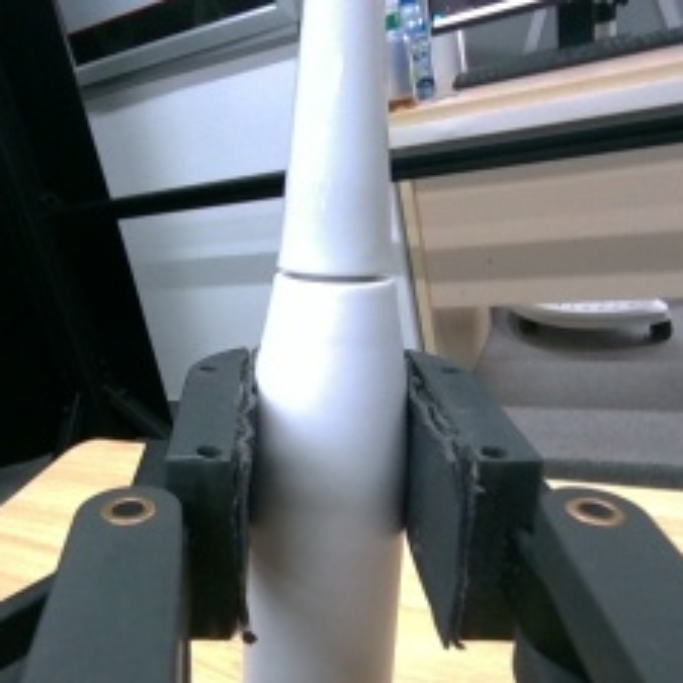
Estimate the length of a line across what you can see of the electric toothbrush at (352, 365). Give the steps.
Real size: about 2.1 cm
Edges: (258, 362), (404, 367)
Size in the image = sqrt((404 - 258)^2 + (367 - 362)^2) = 146 px
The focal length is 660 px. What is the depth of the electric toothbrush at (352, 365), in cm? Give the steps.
Distance = focal length * real size / size in the image = 660 * 2.1 / 146 = 9.5 cm
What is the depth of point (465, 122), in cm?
118.1
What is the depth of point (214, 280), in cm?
156.2
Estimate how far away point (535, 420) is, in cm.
148.9
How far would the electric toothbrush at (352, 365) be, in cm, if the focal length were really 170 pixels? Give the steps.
Distance = focal length * real size / size in the image = 170 * 2.1 / 146 = 2.4 cm
